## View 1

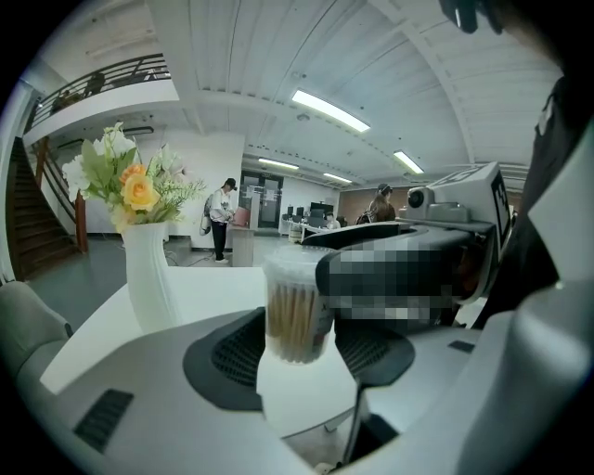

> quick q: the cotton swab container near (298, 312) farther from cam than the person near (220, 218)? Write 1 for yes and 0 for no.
0
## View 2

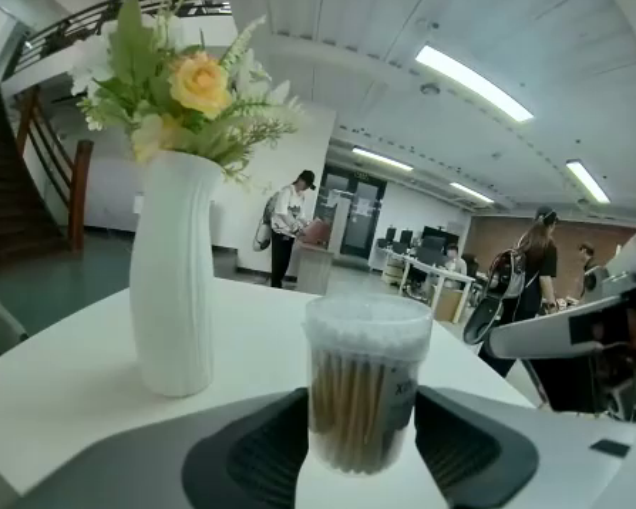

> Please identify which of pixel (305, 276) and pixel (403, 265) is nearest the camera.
pixel (305, 276)
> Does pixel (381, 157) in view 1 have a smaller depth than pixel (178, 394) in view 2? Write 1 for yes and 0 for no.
0
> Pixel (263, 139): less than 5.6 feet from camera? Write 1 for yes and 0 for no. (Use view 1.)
0
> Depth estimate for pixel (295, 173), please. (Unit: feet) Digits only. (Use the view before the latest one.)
16.6
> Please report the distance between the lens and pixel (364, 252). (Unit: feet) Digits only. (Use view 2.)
18.0
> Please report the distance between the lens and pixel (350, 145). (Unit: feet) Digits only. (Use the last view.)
14.0
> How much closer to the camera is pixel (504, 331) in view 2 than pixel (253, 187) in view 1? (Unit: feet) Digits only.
16.1
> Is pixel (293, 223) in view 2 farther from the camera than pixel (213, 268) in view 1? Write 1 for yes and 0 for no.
1
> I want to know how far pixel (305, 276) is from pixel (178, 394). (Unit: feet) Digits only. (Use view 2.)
7.5
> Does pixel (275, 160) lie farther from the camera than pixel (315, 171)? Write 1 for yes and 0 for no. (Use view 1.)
0
